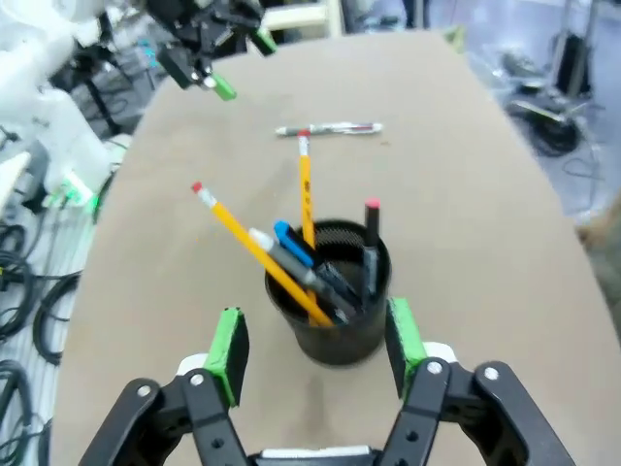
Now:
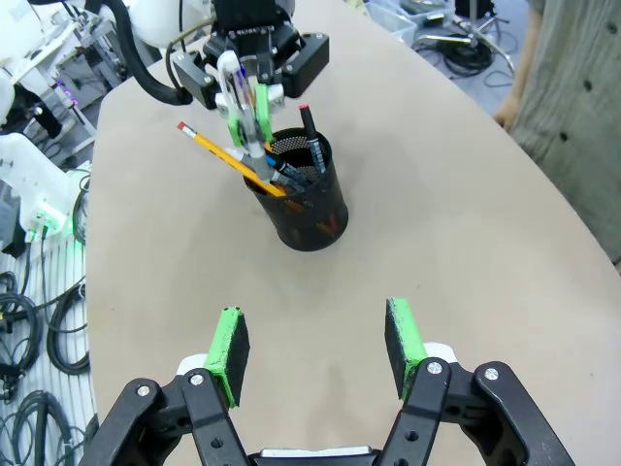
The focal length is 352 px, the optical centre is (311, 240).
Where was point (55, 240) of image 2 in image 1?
[75, 213]
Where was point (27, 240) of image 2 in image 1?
[44, 204]
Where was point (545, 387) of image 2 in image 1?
out of view
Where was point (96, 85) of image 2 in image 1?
hidden
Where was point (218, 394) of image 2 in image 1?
on the gripper
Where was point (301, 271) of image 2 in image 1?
[307, 388]
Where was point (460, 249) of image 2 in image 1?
hidden
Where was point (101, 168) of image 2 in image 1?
[133, 163]
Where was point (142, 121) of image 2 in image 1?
[191, 123]
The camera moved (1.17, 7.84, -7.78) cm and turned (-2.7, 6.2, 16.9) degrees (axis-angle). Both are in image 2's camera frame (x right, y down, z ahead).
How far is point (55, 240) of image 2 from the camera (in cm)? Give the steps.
Match in image 1: (75, 213)
Lens distortion: too large to triangulate
Depth by eye ≈ 68.2 cm
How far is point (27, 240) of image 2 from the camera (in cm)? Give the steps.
Match in image 1: (44, 204)
Lens distortion: too large to triangulate
Depth by eye ≈ 63.7 cm
